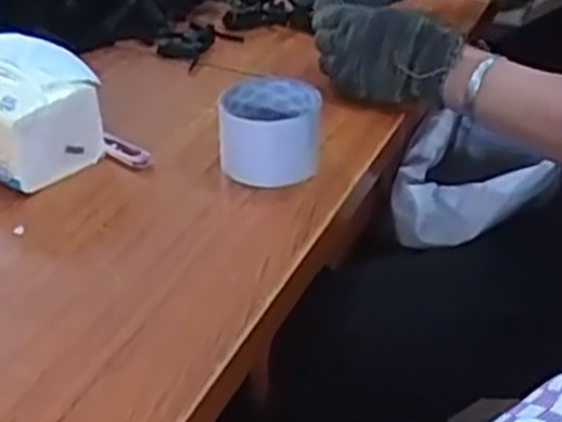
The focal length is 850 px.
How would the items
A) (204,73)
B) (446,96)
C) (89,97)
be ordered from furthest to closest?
(204,73)
(446,96)
(89,97)

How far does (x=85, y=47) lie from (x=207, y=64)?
0.138 m

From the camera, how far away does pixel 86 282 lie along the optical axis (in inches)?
23.98

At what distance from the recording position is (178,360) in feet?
1.761

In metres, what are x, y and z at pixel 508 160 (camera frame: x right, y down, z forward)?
(0.259, -0.058, 0.971)

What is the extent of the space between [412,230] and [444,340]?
0.105m

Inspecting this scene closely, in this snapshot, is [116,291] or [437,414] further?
[437,414]

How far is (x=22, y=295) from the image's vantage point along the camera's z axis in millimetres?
596

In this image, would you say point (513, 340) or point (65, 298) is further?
point (513, 340)

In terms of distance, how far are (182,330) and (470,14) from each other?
0.621 metres

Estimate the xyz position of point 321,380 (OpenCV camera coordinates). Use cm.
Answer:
(3.8, 15.8, 80.9)

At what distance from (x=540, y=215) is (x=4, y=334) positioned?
49.6cm

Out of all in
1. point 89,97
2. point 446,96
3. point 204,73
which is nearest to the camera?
point 89,97

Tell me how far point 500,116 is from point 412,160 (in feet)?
0.444

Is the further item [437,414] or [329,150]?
[437,414]

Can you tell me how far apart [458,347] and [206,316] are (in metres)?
0.297

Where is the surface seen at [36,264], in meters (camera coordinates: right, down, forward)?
(-0.180, 0.039, 0.630)

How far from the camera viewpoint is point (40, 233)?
2.123ft

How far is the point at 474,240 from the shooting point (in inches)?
31.70

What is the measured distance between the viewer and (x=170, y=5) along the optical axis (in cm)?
95.8

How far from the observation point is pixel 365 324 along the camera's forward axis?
0.773 m

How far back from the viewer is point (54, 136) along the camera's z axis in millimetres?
677

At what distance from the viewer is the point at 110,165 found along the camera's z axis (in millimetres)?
721
